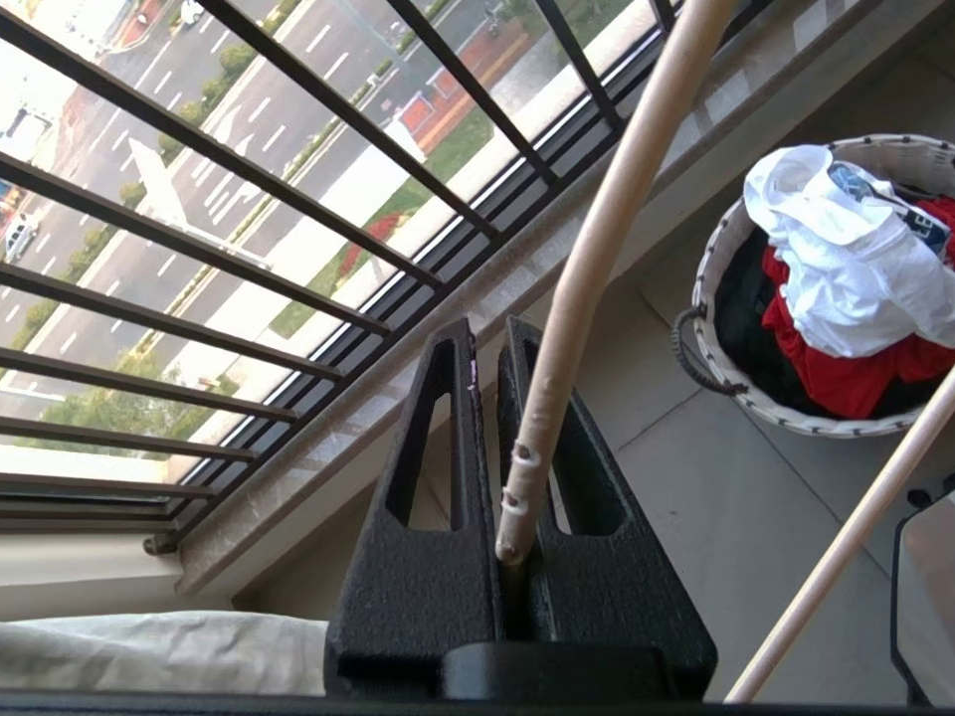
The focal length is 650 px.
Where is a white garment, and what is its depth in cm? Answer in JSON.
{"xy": [871, 291], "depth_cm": 68.0}
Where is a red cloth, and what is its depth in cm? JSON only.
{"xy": [846, 381], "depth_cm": 80.8}
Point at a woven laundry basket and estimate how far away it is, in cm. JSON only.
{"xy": [916, 160], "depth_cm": 79.0}
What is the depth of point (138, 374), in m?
0.997
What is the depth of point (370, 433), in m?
1.236
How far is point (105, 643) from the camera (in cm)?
69.9
